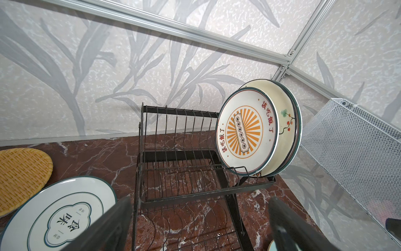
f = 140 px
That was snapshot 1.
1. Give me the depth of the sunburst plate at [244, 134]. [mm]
317
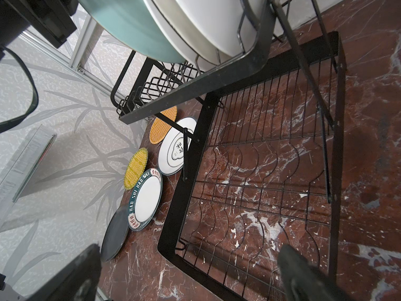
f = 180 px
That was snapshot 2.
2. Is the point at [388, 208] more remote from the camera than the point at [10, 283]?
No.
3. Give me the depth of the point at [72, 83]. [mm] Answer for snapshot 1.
408
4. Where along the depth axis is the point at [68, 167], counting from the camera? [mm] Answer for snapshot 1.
418
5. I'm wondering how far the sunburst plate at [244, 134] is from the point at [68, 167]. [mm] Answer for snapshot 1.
513
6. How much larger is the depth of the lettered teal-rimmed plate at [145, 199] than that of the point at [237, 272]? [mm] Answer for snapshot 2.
297
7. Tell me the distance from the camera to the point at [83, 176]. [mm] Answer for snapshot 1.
393
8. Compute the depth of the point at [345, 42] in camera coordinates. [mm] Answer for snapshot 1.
494
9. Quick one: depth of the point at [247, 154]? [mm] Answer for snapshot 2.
406
